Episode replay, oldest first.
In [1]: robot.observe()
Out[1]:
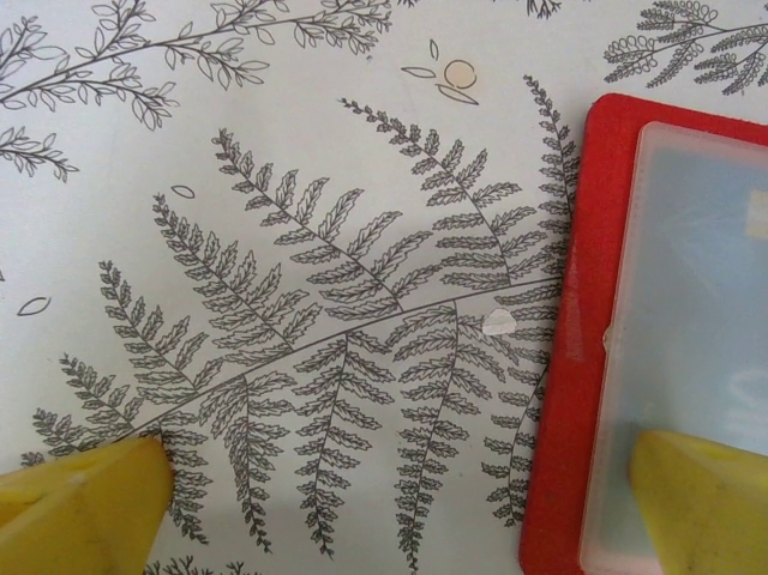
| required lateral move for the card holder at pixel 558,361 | right |
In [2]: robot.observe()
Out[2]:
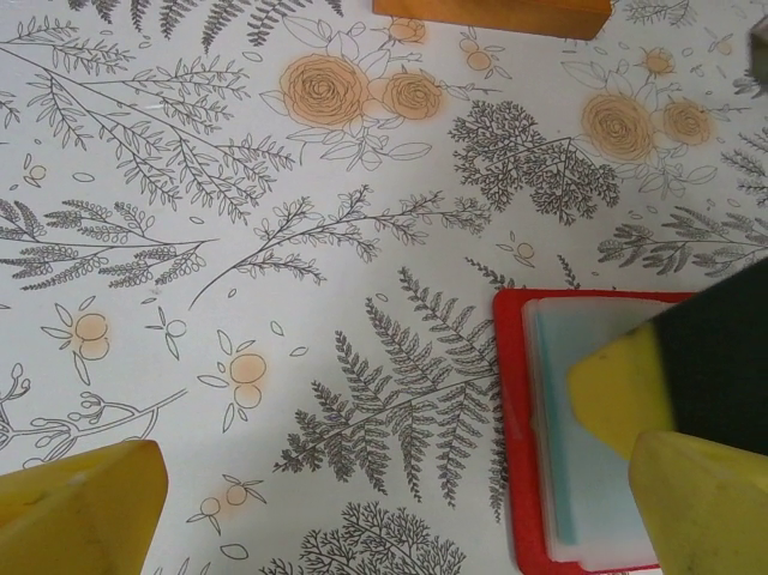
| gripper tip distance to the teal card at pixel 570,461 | 10.7 cm |
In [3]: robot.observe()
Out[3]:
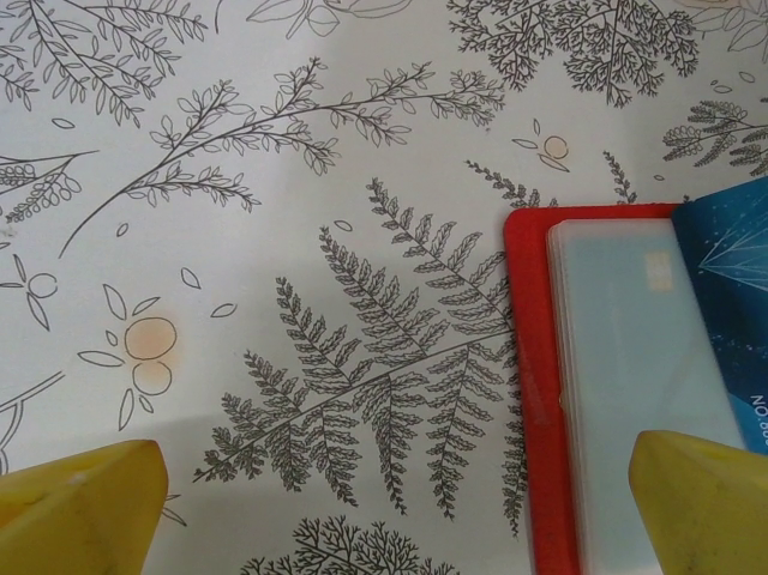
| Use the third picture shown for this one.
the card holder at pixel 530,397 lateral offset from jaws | 3.6 cm to the right |
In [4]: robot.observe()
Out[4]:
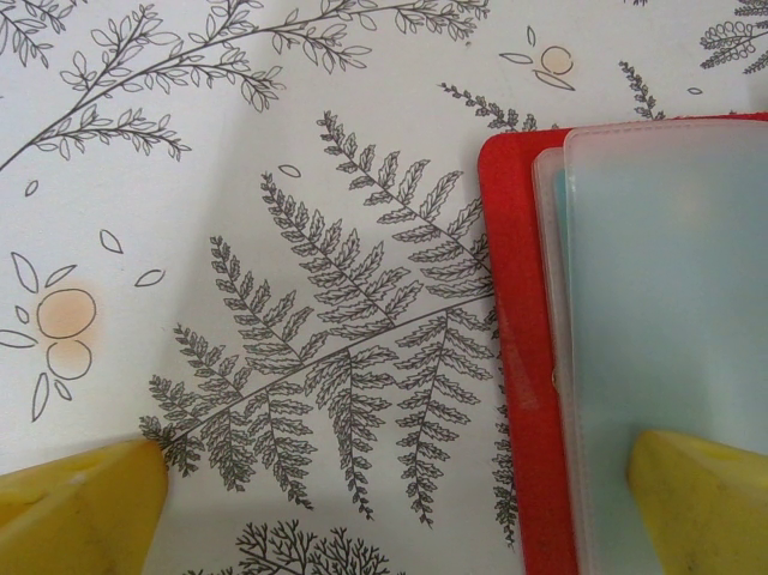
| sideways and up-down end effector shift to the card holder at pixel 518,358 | 2.6 cm to the right / 1.5 cm up |
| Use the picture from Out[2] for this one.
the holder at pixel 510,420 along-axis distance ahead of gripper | 6.9 cm |
